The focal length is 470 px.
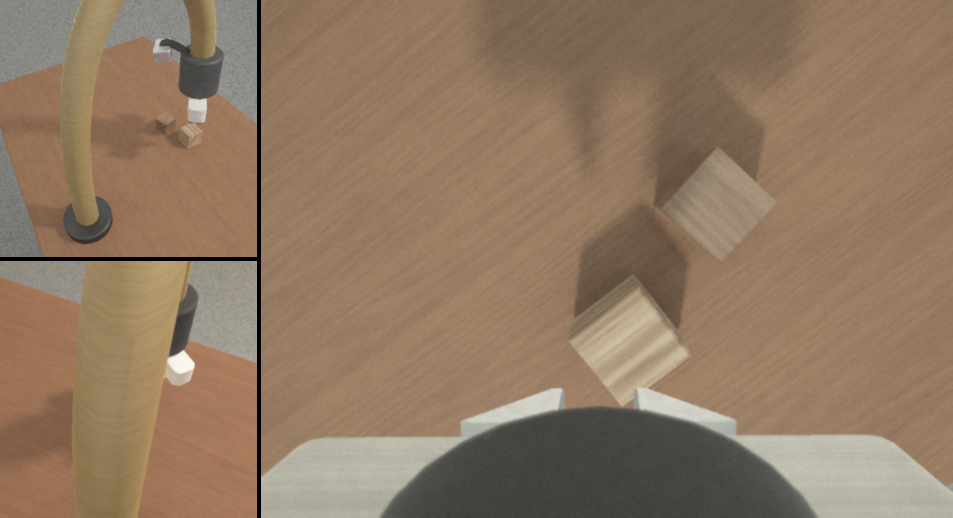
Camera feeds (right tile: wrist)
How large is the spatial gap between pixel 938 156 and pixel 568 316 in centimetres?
19.0

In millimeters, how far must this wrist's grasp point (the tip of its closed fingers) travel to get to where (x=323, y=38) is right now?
201

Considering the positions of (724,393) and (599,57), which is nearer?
(599,57)

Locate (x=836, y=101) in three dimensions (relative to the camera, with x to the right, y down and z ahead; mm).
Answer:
(106, -73, 217)

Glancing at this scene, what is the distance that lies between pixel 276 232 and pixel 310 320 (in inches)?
1.77

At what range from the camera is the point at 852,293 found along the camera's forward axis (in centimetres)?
22.9

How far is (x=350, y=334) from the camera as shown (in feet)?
0.755

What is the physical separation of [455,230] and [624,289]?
0.086 meters

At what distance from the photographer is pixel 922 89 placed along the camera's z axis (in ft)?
0.712

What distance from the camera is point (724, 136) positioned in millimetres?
219

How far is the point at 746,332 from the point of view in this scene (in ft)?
0.758

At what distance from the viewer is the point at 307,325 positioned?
0.753 ft

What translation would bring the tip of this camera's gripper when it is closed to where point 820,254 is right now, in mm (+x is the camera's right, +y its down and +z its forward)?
(105, -48, 73)

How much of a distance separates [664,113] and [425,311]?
14.8cm

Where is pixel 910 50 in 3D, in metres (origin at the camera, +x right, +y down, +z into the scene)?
(0.138, -0.095, 0.215)

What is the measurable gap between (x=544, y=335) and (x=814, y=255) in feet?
0.446

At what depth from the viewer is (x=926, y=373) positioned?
234mm

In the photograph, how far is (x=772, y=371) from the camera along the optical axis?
0.234 meters

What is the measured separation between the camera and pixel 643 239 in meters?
0.225

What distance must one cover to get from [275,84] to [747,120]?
217 mm

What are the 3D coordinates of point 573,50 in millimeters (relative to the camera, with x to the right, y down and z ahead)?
(-15, -94, 214)

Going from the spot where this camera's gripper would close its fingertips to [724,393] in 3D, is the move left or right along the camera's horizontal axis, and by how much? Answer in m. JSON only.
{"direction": "right", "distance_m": 0.061}
